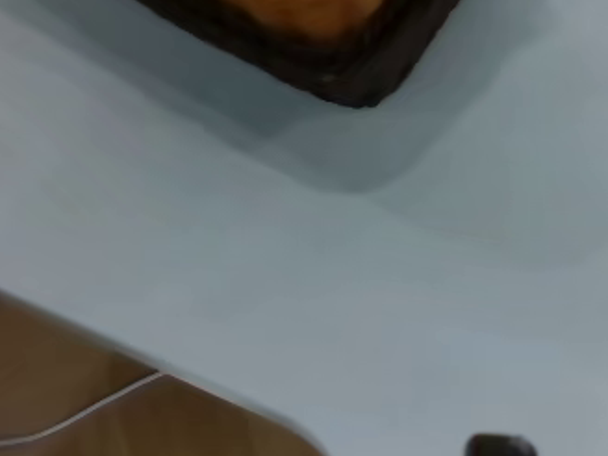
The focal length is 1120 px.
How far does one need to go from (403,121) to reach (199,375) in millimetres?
156

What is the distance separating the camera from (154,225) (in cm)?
53.2

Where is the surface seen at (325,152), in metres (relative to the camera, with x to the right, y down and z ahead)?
(0.010, -0.036, 0.540)

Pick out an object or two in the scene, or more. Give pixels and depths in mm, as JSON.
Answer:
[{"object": "black basket", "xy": [345, 58], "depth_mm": 455}]

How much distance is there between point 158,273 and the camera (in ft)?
1.71

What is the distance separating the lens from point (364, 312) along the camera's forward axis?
501 millimetres

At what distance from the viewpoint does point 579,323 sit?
0.49m

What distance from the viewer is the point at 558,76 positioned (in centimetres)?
54.5

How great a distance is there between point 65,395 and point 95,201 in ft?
2.98

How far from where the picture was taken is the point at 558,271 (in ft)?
1.64

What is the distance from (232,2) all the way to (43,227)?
15.5 centimetres

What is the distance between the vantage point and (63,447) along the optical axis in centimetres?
137.7

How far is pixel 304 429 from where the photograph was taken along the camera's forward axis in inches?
18.87

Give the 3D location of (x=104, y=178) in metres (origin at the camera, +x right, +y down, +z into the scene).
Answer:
(-0.095, -0.024, 0.547)

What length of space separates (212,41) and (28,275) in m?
0.14
